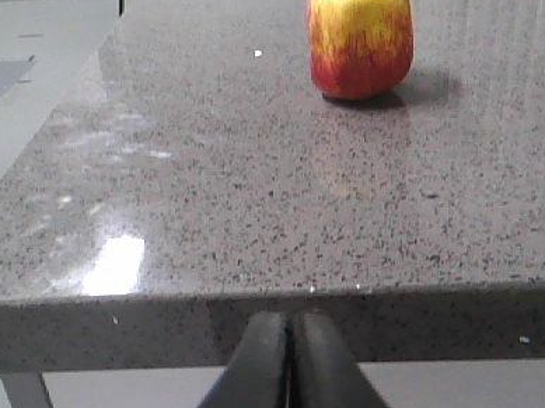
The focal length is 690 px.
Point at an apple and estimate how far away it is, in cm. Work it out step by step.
Position in the image: (360, 37)
Endpoints: (309, 43), (412, 34)
Apparent size = √((412 - 309)² + (43 - 34)²) = 103 px
Physical size ≈ 6.0 cm
Depth = focal length × physical size / apparent size = 690 × 6.0 / 103 = 40.2 cm
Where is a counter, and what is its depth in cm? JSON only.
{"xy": [265, 213], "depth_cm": 31.8}
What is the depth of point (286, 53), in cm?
50.7
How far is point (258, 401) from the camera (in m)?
0.088
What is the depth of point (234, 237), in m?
0.302
